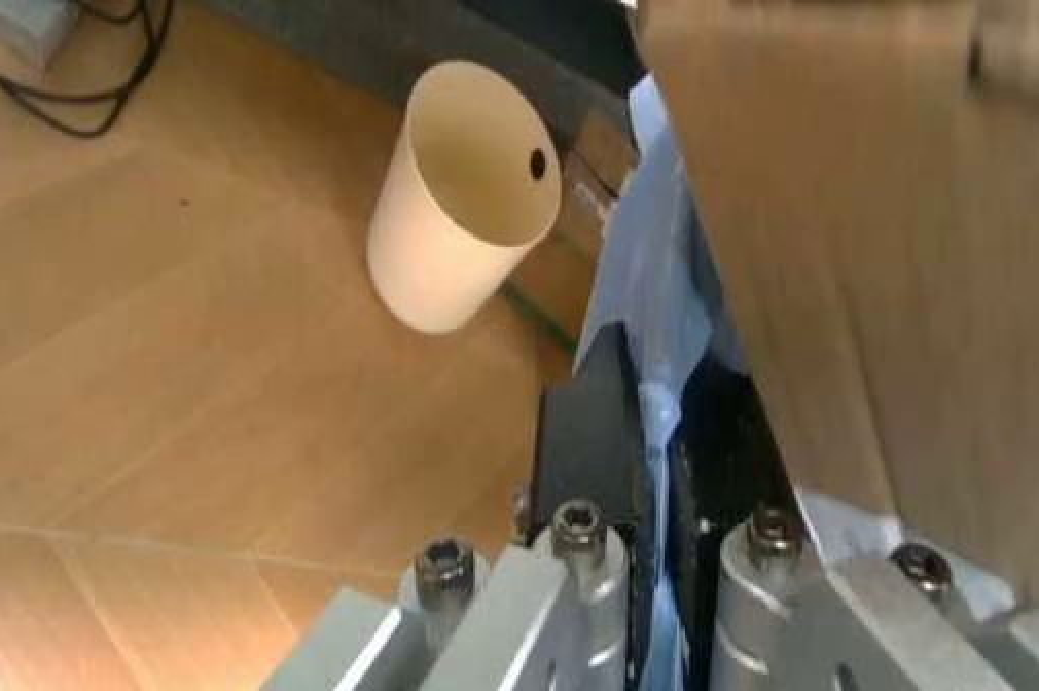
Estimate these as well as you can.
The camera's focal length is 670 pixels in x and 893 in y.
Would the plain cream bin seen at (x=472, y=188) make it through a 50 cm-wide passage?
Yes.
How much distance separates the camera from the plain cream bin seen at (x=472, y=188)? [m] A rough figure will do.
1.05
